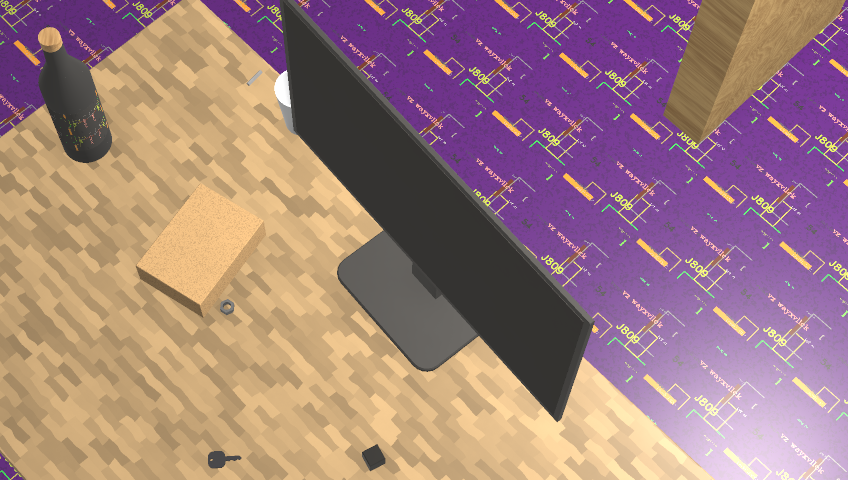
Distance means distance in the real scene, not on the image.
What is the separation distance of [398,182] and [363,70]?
48.69 inches

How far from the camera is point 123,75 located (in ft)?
7.905

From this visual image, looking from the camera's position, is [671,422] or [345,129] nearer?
[345,129]

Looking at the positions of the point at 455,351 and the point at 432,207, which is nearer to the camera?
the point at 432,207

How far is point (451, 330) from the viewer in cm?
223.1

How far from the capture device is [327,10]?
3.284 m

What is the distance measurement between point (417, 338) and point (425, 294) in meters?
0.071

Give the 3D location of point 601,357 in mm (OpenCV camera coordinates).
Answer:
(347, 229, 2964)

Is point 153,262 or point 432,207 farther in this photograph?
point 153,262

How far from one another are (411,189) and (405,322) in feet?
0.996

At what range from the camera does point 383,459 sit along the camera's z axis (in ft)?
6.994

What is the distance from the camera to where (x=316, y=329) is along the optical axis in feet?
7.339

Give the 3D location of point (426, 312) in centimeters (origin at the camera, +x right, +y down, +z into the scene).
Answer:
(0.4, 10.7, 224.2)

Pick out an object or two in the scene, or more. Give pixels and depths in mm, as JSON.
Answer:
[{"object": "bottle", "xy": [72, 101], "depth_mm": 2177}, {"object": "block", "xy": [373, 457], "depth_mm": 2132}]

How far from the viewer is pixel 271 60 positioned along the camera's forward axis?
10.589 ft

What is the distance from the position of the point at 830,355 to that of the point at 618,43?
0.806m

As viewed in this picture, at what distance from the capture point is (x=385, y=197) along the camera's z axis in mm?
2110

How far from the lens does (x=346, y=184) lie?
222.7 centimetres
